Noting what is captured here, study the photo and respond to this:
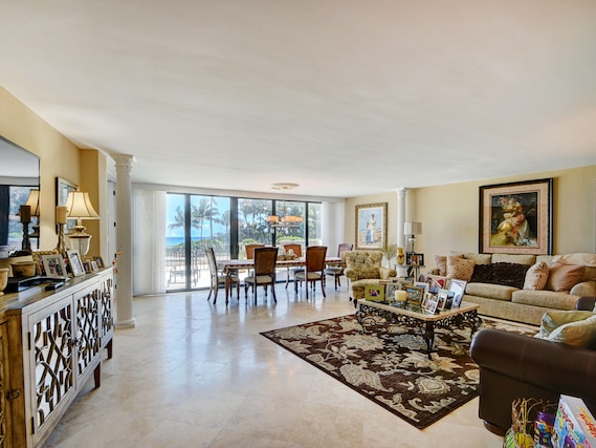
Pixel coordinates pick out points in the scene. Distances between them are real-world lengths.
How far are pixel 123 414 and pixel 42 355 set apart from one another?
842 mm

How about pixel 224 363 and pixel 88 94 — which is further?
pixel 224 363

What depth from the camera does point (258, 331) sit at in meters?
4.11

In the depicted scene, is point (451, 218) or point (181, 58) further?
point (451, 218)

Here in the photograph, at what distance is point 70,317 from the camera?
6.89 feet

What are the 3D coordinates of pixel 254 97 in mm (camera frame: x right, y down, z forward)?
(-322, -930, 2337)

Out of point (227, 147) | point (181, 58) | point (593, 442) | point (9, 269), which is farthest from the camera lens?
point (227, 147)

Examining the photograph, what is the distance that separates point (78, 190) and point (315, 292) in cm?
473

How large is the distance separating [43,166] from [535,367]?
393 cm

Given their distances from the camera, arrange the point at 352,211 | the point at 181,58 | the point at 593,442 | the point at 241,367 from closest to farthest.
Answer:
the point at 593,442
the point at 181,58
the point at 241,367
the point at 352,211

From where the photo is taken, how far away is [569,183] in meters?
4.88

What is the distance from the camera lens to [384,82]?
2102 millimetres

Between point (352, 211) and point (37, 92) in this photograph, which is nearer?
point (37, 92)

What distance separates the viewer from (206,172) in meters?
5.28

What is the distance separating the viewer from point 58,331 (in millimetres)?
1911

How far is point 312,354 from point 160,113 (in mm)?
2698

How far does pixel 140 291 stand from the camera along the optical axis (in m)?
6.52

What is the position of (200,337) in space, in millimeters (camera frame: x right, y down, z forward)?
(-1176, 1367, 3856)

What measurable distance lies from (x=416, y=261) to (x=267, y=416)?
16.8 feet

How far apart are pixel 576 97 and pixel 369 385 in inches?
107

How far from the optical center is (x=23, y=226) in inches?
90.2

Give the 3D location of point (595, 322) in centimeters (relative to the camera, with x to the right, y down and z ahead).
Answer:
(169, 56, 179)

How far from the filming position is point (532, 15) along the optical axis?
1443 millimetres
